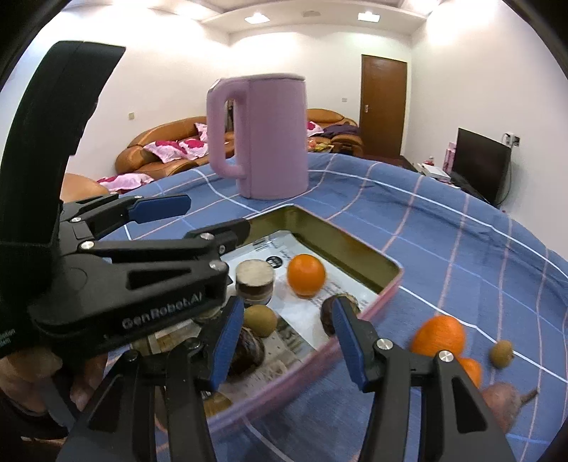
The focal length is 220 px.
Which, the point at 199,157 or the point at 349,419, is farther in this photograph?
the point at 199,157

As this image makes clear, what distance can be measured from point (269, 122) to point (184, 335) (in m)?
0.303

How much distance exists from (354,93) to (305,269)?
4268 millimetres

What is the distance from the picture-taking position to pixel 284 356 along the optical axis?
0.484 ft

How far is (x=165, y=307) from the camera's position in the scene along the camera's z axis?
0.211ft

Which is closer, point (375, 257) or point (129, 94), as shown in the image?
point (375, 257)

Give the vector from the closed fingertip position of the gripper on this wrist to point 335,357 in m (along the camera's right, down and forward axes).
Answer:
(0.032, 0.040, 0.003)

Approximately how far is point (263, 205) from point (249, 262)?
0.582ft

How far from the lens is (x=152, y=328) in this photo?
6.1cm

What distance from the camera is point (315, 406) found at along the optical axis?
116mm

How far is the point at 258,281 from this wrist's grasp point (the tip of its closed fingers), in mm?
48

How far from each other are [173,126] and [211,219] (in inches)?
109.81

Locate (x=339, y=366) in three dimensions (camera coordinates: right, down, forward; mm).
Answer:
(39, 90, 140)

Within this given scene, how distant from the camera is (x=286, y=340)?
159 mm

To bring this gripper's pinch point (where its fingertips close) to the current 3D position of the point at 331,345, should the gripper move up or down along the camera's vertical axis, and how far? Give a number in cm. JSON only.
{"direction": "down", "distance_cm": 2.2}

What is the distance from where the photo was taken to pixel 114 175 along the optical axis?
6.065ft

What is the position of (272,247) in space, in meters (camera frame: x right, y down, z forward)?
(-0.016, 0.004, 0.249)

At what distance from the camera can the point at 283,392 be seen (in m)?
0.101

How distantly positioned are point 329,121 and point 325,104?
526 millimetres

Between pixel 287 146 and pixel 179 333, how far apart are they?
0.303 metres

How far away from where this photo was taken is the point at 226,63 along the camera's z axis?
298.1 centimetres

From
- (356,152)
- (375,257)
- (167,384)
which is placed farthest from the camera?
(356,152)

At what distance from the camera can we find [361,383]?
60 mm

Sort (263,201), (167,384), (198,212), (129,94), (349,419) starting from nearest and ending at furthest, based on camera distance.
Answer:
(167,384), (349,419), (198,212), (263,201), (129,94)

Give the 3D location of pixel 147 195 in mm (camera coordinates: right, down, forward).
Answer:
(-260, -91, 342)

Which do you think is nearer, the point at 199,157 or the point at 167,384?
the point at 167,384

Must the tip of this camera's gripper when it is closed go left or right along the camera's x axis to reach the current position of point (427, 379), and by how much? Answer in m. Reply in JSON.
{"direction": "right", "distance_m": 0.051}
